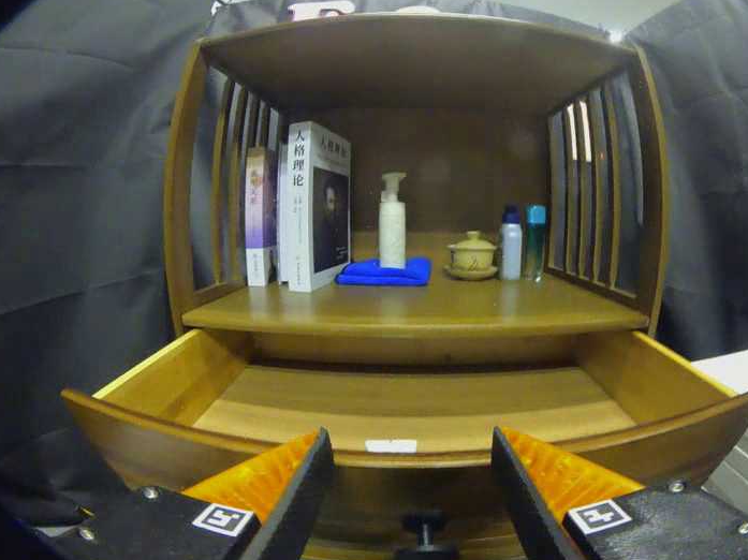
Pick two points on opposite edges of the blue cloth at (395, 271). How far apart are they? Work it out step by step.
True size: about 14.1 cm
Edges: (341, 271), (430, 271)
Size in pixels = 430 - 341 = 89 px
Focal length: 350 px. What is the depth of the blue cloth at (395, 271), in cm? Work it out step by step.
Distance = focal length * true size / size in pixels = 350 * 14.1 / 89 = 55.4 cm
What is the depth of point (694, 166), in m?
0.81
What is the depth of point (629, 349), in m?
0.35
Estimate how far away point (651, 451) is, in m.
0.15
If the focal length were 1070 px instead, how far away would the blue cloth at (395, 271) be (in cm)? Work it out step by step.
Distance = focal length * true size / size in pixels = 1070 * 14.1 / 89 = 169.5 cm
